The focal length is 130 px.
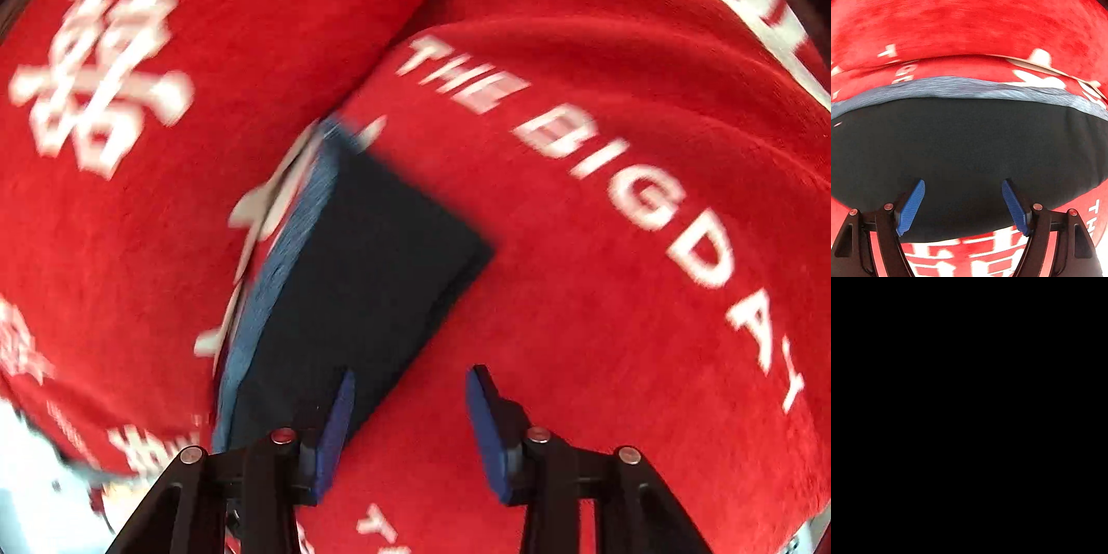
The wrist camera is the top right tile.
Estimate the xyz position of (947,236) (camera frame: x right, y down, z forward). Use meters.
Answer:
(-0.023, 0.111, 0.117)

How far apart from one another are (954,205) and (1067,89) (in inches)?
11.16

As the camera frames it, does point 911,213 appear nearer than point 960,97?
Yes

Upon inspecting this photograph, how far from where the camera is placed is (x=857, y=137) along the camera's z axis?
0.465ft

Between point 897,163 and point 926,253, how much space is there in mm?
122

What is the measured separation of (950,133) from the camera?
147 mm

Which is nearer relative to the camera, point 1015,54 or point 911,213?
point 911,213

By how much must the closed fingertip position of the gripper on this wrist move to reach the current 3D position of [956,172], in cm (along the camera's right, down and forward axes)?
(-0.7, -0.5, 0.8)

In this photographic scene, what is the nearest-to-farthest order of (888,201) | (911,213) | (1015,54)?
(911,213), (888,201), (1015,54)

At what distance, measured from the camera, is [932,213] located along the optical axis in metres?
0.124

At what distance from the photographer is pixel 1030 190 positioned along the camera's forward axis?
133 millimetres

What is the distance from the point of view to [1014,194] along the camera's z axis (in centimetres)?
8.5

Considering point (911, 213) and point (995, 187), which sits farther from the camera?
point (995, 187)

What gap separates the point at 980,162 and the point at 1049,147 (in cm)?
9.4

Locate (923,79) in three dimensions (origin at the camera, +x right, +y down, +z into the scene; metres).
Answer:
(-0.063, -0.082, 0.162)

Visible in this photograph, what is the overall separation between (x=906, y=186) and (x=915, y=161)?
0.032 metres

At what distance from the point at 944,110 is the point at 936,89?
0.114 feet

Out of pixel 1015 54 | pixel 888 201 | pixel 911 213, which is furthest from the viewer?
pixel 1015 54

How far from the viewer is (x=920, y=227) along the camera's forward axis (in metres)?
0.118

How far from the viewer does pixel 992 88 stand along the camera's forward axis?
6.46 inches

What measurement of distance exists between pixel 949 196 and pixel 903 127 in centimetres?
9.7

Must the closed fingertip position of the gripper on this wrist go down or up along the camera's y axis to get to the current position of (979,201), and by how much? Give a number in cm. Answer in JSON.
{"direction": "down", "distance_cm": 2.6}

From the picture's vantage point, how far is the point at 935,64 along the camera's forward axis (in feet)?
0.623

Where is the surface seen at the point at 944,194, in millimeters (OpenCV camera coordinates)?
(-26, 59, 130)

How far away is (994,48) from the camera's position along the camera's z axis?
0.156 m

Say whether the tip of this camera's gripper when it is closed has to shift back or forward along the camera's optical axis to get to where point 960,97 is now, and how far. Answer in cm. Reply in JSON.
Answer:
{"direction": "forward", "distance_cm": 3.1}

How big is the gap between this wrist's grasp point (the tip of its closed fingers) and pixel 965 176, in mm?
8
